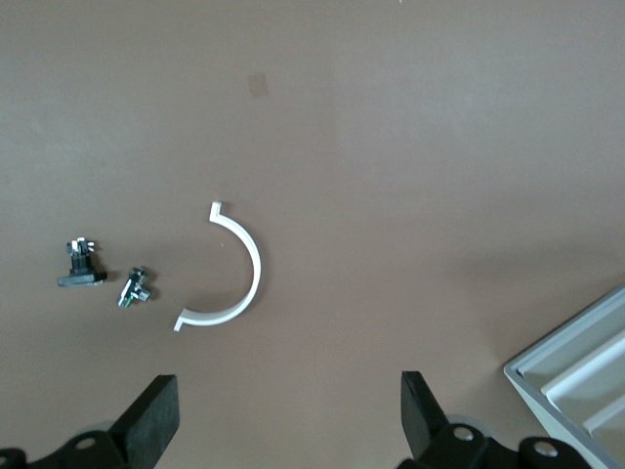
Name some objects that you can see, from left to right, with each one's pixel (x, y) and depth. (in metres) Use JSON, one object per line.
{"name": "small metal connector", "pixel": [133, 289], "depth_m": 0.529}
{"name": "white curved plastic part", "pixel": [187, 317], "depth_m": 0.541}
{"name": "gray plastic tray", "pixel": [572, 378], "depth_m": 0.510}

